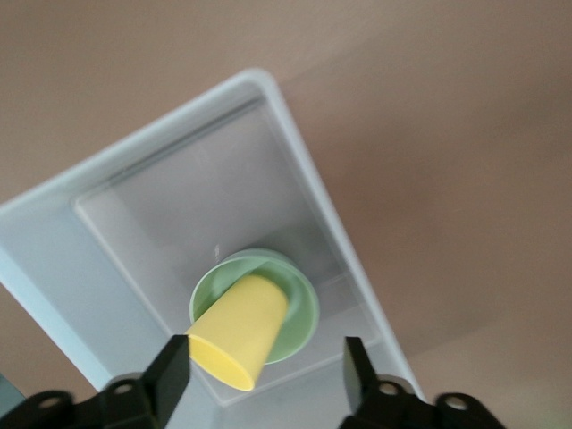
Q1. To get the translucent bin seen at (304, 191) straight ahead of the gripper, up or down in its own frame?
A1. You'd move up.

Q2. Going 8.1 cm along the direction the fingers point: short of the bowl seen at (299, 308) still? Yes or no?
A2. Yes.

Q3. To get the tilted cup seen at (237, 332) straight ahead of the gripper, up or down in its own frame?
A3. Move the gripper down.

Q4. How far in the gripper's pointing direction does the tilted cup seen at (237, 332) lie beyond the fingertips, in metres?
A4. 0.097 m from the fingertips.

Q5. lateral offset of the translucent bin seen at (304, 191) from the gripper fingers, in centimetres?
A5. Maybe 2.5 cm to the right.

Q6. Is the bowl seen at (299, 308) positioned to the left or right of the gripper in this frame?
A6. Right, as far as I can tell.

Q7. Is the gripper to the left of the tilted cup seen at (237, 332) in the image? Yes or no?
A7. No.

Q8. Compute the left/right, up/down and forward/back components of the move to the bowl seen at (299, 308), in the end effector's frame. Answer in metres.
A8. Move 0.021 m to the right, 0.045 m down and 0.183 m forward.

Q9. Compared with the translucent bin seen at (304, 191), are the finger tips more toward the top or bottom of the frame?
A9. The finger tips are closer to the bottom edge than the translucent bin seen at (304, 191).

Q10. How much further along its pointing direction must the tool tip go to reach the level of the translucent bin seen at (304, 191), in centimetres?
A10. 18.1 cm forward.

